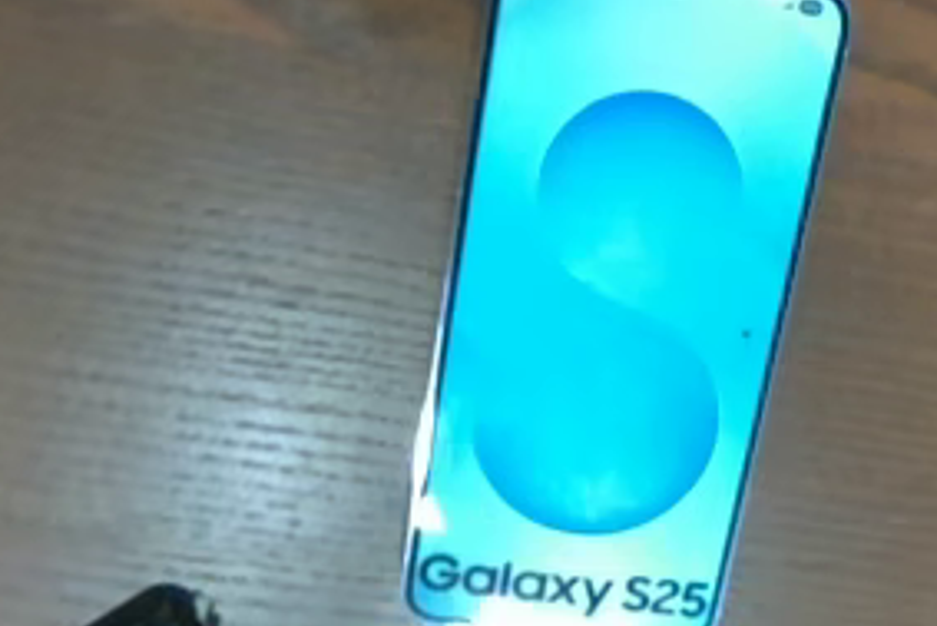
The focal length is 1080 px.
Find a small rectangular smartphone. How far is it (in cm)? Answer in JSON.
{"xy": [663, 44], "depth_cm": 20.5}
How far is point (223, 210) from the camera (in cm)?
21.1
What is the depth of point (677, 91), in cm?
20.8
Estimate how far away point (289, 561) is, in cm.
23.3
